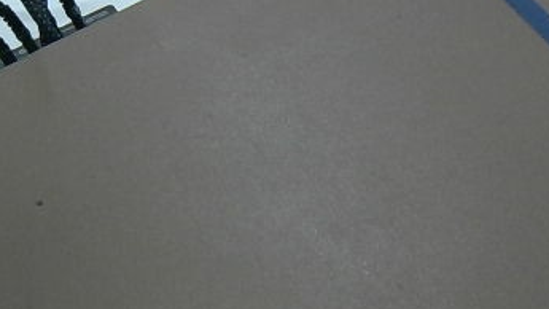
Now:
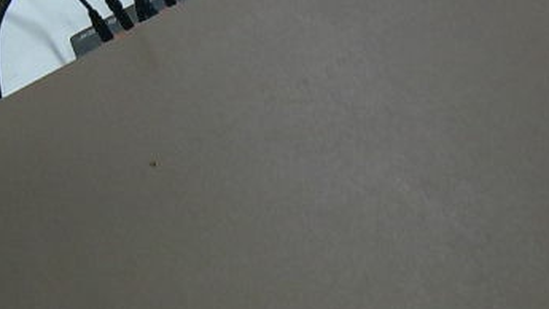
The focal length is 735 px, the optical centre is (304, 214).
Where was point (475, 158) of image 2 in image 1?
[388, 201]
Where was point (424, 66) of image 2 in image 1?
[338, 102]
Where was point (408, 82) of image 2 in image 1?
[320, 118]
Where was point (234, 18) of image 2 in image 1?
[139, 47]
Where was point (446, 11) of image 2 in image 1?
[363, 46]
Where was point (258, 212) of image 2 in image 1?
[151, 258]
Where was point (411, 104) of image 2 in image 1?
[323, 142]
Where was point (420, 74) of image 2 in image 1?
[334, 110]
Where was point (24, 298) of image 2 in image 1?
out of view
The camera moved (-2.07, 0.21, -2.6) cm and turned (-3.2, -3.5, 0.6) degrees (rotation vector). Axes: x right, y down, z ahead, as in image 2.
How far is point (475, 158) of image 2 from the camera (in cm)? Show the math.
Match in image 1: (388, 201)
Lens distortion: small
Without the rotation = (388, 201) rotated by (3.2, 3.5, -0.6) degrees = (434, 158)
Parallax in x = 434 − 475 = -41 px
Pixels from centre = 434 − 304 = 130 px
Depth = (focal length × move right − pixels from centre × move ahead) / parallax = (735 × (-2.07) − 130 × (-2.6)) / (-41) = (-1521.45 − (-338)) / (-41) = -1183.45 / (-41) = 28.9 cm
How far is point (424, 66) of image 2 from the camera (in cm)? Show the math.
Match in image 1: (338, 102)
Lens distortion: small
Without the rotation = (338, 102) rotated by (3.2, 3.5, -0.6) degrees = (382, 58)
Parallax in x = 382 − 424 = -42 px
Pixels from centre = 382 − 304 = 78 px
Depth = (focal length × move right − pixels from centre × move ahead) / parallax = (735 × (-2.07) − 78 × (-2.6)) / (-42) = (-1521.45 − (-202.8)) / (-42) = -1318.65 / (-42) = 31.4 cm
